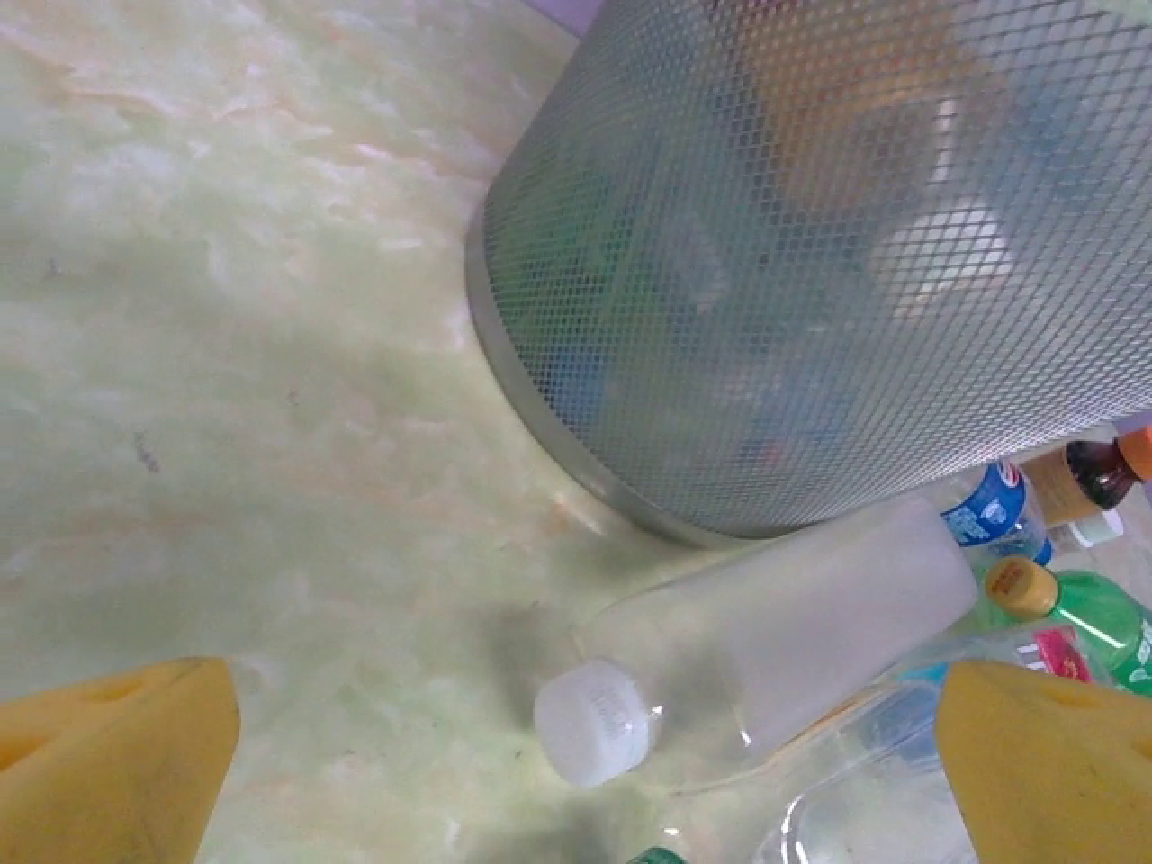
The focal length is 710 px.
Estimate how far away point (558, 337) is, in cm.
24.6
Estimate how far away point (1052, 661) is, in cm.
31.3
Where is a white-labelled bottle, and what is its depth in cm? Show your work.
Location: (710, 666)
Opposite edges: (719, 566), (788, 738)
Apparent size = √((788 − 719)² + (738 − 566)²) = 185 px
True size ≈ 5.4 cm
Distance from the camera = focal length × true size / apparent size = 710 × 5.4 / 185 = 20.7 cm
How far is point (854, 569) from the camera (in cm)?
25.8
